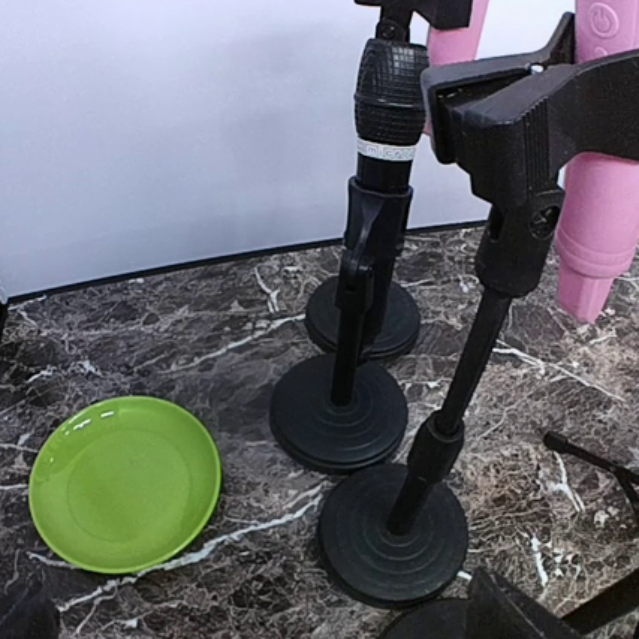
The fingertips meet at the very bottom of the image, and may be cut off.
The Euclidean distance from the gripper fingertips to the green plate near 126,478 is 0.308 metres.
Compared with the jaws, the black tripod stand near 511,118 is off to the right.
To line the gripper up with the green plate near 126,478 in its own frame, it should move 0.098 metres to the left and 0.163 metres down.
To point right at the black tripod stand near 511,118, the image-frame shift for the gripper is up.
